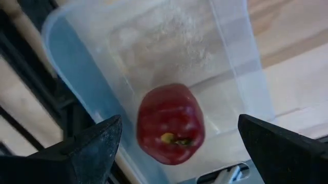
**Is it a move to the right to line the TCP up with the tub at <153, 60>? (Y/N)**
N

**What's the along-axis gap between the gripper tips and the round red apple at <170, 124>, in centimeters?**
2.2 centimeters

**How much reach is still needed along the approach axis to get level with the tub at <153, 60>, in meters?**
0.103 meters

